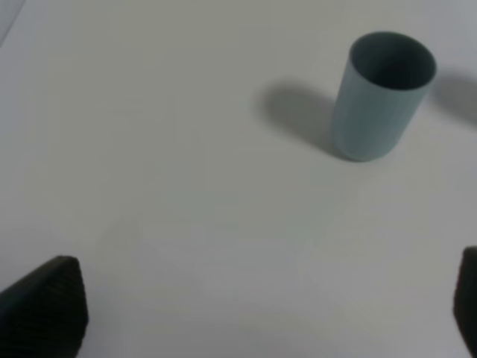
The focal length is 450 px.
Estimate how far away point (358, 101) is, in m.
0.335
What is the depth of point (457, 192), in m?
0.371
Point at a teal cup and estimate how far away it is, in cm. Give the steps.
Pixel: (390, 72)
Edge pixels: (360, 160), (402, 34)
Apparent span = √((402 − 360)² + (160 − 34)²) = 133 px
Physical span ≈ 10.2 cm
Depth = focal length × physical span ÷ apparent span = 450 × 10.2 ÷ 133 = 34.5 cm
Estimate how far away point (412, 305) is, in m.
0.306
